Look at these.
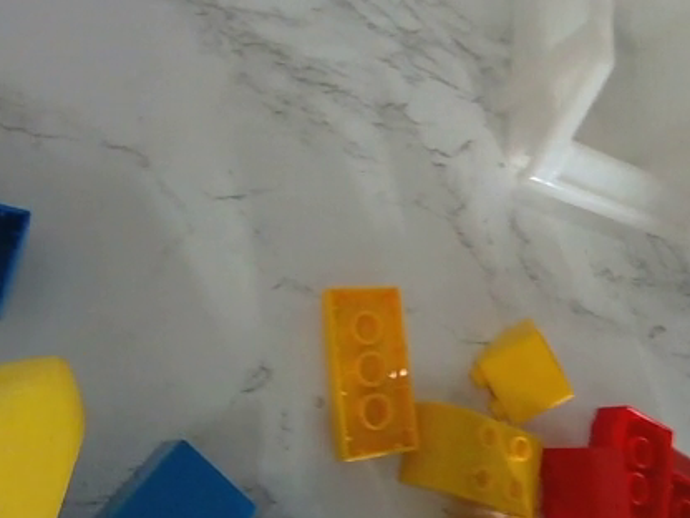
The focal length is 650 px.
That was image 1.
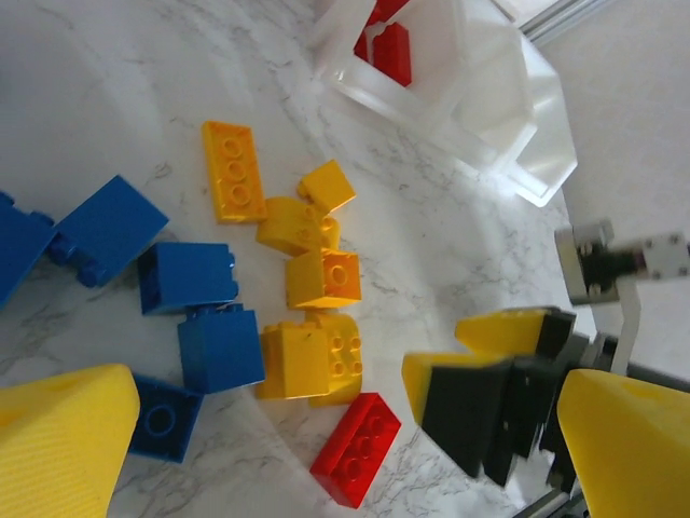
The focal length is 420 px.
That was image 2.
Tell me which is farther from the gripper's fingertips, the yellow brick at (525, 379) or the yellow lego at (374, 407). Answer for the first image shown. yellow brick
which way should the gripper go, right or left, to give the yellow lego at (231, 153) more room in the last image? right
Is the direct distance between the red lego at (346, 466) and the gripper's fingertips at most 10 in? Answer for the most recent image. Yes.
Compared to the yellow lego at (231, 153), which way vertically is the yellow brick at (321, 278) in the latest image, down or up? down
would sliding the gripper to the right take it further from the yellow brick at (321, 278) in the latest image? Yes.
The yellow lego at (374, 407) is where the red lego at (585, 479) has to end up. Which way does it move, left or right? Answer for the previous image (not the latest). left
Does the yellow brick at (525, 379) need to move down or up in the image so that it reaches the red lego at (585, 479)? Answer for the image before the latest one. down
